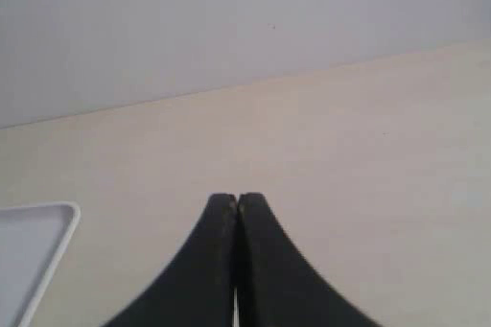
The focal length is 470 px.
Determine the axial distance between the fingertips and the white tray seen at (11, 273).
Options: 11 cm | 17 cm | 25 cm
25 cm
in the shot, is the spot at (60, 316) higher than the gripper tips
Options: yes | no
no
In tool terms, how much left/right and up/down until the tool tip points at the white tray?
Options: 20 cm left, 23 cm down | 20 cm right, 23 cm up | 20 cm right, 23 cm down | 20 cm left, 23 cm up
20 cm left, 23 cm down
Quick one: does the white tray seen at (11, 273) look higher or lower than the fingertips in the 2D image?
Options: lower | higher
lower
